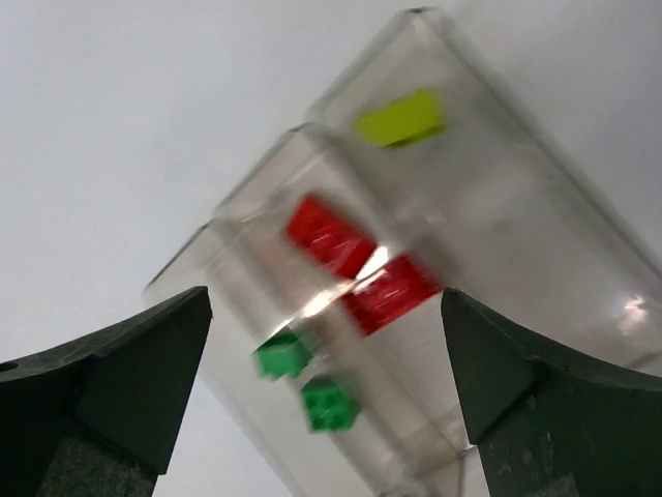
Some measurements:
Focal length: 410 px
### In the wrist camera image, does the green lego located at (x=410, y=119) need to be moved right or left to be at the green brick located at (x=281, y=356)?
left

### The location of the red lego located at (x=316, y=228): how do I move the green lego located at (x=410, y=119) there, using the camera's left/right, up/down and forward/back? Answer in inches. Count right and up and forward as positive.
[-2.1, -2.3, +1.7]

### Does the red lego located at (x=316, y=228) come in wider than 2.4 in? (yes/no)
no

